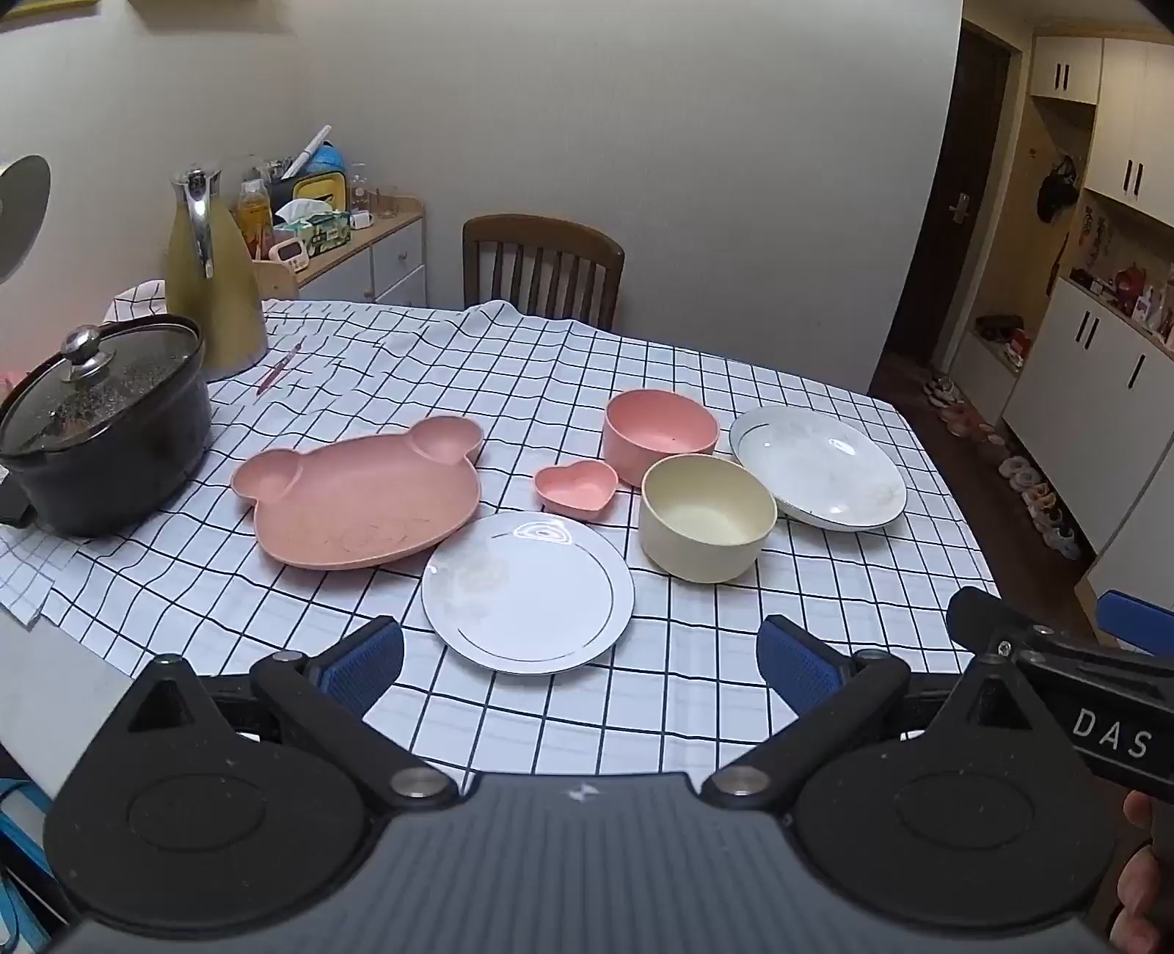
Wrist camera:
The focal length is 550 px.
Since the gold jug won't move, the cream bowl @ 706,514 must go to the left in the image to meet it.
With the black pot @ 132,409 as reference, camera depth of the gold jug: farther.
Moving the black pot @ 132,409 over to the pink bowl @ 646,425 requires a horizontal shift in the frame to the right.
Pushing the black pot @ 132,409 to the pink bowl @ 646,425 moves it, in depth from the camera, farther
